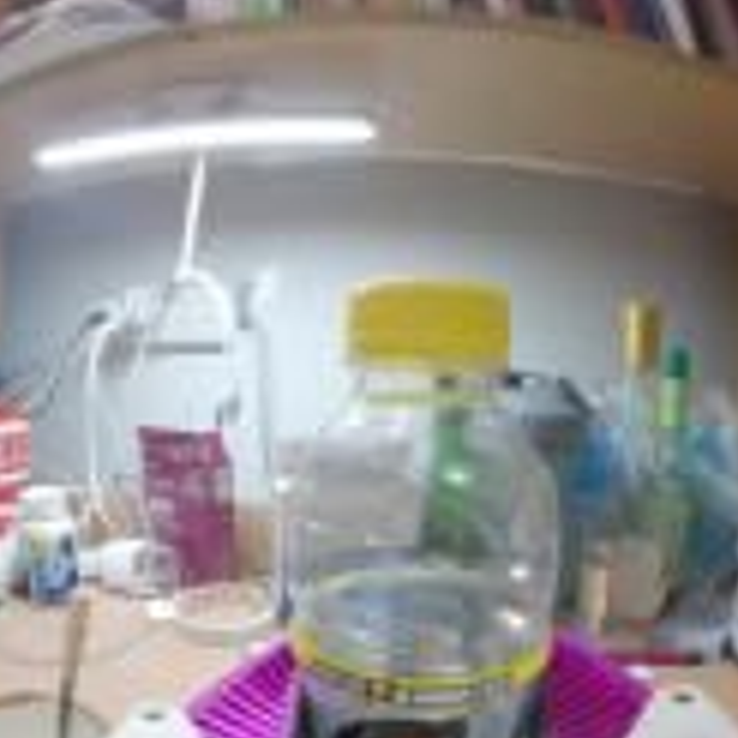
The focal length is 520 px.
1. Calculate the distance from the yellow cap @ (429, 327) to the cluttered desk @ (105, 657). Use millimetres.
401 millimetres
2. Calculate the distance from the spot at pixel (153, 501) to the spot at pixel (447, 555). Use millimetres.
489 millimetres
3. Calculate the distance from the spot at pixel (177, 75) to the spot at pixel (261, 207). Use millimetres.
343 millimetres
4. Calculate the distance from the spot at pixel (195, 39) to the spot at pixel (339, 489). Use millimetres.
359 millimetres
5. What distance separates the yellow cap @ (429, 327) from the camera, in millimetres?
94 millimetres
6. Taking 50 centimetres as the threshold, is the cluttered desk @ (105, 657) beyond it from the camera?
nope
